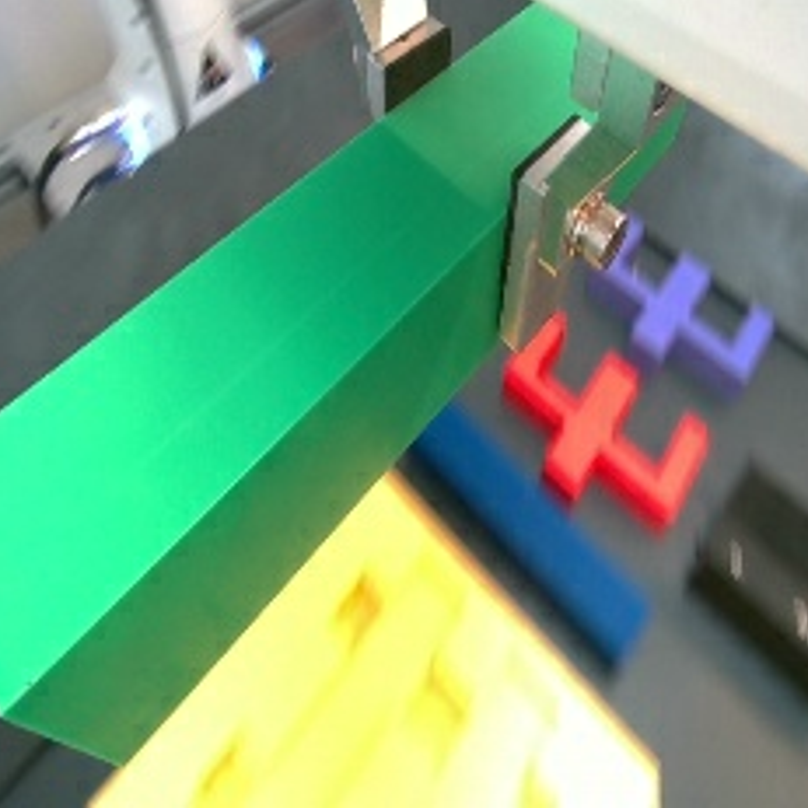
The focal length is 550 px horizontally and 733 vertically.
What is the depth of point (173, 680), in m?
0.113
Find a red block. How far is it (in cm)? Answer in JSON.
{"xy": [589, 442], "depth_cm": 43.3}
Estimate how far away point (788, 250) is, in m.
0.524
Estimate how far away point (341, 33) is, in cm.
48.1
